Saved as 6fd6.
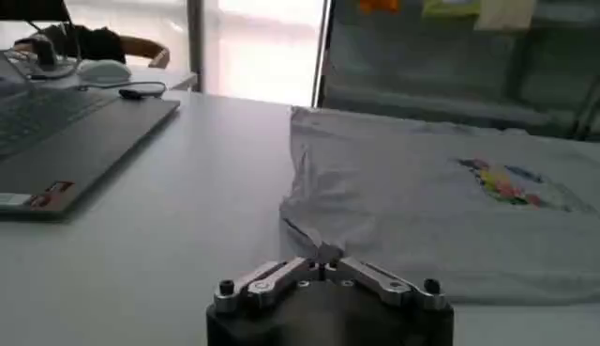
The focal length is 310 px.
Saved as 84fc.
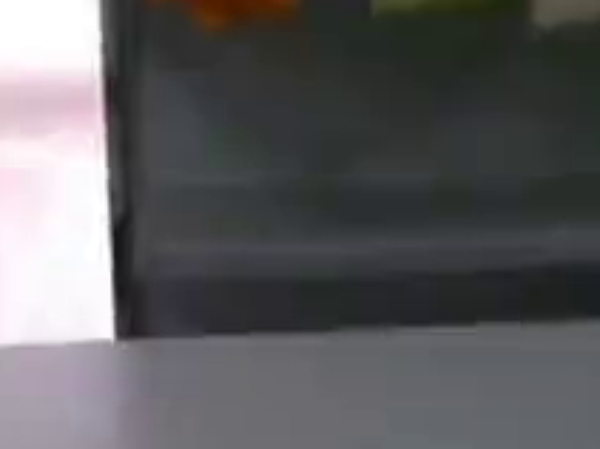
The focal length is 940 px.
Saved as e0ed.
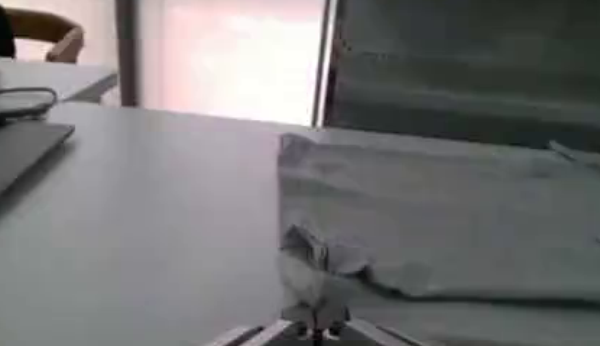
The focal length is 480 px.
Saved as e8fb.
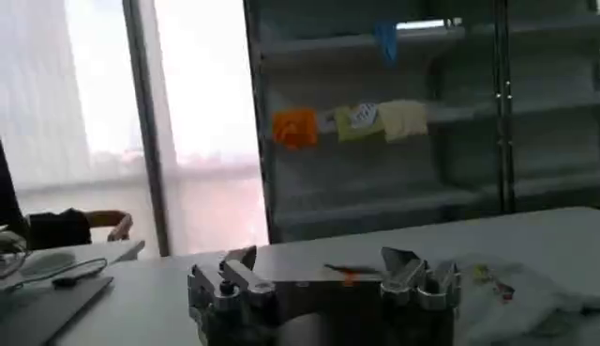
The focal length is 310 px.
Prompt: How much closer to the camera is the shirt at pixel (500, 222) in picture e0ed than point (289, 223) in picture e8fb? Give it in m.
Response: 0.881 metres

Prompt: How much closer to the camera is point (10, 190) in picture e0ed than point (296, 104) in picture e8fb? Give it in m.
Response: 1.273 metres

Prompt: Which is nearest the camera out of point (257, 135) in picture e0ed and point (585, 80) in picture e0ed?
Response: point (257, 135) in picture e0ed

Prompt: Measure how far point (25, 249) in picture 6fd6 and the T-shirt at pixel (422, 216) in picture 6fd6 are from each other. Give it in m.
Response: ~0.356 metres

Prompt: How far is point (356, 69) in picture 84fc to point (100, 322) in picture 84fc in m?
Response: ~0.661 metres

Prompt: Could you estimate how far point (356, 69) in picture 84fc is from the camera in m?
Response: ~1.550 metres

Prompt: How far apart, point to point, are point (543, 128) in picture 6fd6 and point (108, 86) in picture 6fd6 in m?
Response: ~1.539 metres

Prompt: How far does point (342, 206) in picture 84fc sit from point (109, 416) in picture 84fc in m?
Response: ~0.928 metres

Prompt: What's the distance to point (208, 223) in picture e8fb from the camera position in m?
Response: ~1.858 metres

